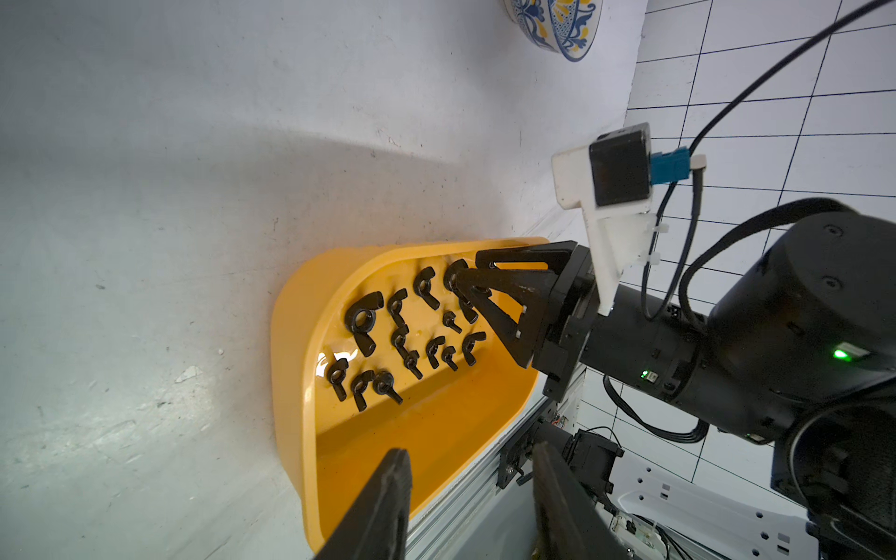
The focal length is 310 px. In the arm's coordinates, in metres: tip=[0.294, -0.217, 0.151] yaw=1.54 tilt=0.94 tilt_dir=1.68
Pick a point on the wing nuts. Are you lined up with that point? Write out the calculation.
Wing nuts: at (361, 319)
Where the gripper would land if lowered vertically: (276, 336)
Gap right in the picture ≈ 0.054 m
Gap up in the picture ≈ -0.015 m (measured in the arm's xy plane; from this camera angle, the point appears above the landing spot)
Picture right, in the arm's axes = (cos(yaw), sin(yaw)) = (cos(1.54), sin(1.54)) = (0.031, 1.000)
Picture up, in the arm's axes = (-sin(yaw), cos(yaw)) = (-1.000, 0.031)
Move = gap right * picture right + gap up * picture up = 0.054 * (0.031, 1.000) + (-0.015) * (-1.000, 0.031) = (0.017, 0.054) m
New position = tip + move = (0.294, -0.217) + (0.017, 0.054) = (0.311, -0.163) m
Length of the move = sqrt(0.017^2 + 0.054^2) = 0.057 m
Lined up (within 0.02 m)? 0.057 >= 0.02, so no
